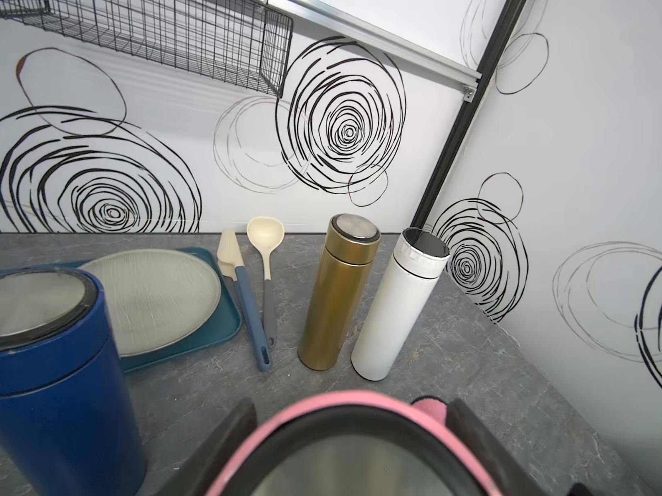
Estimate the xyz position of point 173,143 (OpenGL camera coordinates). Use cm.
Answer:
(-29.3, 18.4, -54.9)

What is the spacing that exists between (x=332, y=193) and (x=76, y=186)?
495mm

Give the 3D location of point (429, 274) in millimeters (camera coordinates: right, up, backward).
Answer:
(116, -29, -315)

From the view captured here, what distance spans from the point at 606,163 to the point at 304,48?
0.589 m

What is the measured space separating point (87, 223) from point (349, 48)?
0.597 metres

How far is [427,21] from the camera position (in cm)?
56.7

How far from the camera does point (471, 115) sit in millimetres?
700

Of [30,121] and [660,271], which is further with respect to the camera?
[30,121]

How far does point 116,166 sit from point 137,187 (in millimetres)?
45

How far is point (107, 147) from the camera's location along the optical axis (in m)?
0.518

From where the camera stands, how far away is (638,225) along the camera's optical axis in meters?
0.426

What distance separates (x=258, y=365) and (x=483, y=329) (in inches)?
18.43

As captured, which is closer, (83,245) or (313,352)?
(313,352)

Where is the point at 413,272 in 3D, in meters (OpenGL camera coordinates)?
(0.098, -0.027, -0.317)

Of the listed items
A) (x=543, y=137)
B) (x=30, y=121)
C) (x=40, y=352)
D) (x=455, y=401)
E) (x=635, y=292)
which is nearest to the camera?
(x=455, y=401)

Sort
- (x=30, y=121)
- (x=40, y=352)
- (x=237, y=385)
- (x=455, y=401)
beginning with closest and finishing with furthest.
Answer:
1. (x=455, y=401)
2. (x=40, y=352)
3. (x=237, y=385)
4. (x=30, y=121)

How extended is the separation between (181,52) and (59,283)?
0.445 m

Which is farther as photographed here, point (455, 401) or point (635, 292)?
point (635, 292)

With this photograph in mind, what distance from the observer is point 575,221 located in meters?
0.507

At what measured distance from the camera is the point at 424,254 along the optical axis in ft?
0.999

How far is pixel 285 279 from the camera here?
22.02 inches

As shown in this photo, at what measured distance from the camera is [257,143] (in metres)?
0.598

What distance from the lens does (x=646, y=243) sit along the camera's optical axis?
41.9 cm
